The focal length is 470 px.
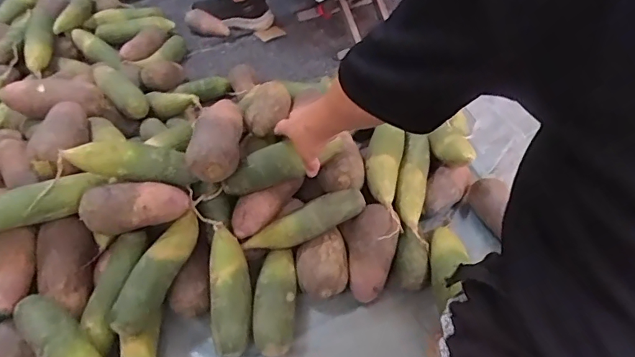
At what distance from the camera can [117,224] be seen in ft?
2.167

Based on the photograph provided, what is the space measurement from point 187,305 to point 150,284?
0.071 meters

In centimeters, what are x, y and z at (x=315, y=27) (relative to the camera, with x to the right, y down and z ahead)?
(-0.6, -43.5, 135.3)

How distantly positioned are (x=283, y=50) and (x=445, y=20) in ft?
3.407

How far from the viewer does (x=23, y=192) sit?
26.03 inches

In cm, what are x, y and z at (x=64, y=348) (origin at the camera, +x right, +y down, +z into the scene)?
(-31.9, 21.4, 59.3)

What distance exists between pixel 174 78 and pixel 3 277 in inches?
22.72

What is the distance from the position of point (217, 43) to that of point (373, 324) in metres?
0.904

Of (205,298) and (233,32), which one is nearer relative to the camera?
(205,298)

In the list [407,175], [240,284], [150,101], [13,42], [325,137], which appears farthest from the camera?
[13,42]

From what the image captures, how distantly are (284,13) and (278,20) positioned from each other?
0.119 ft

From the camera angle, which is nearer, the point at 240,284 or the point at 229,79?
the point at 240,284

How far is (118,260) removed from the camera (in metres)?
0.683

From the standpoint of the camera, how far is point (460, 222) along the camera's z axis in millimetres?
857

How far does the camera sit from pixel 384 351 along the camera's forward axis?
665 millimetres

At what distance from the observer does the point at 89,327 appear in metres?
0.645

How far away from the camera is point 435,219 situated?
2.738 ft

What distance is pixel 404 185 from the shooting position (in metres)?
0.775

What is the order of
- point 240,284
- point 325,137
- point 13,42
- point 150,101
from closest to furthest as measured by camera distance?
point 325,137, point 240,284, point 150,101, point 13,42

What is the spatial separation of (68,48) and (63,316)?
79.8 cm

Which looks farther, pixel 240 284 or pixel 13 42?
pixel 13 42

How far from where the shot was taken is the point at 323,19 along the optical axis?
1382mm

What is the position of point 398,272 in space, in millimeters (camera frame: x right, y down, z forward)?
(124, 144, 722)
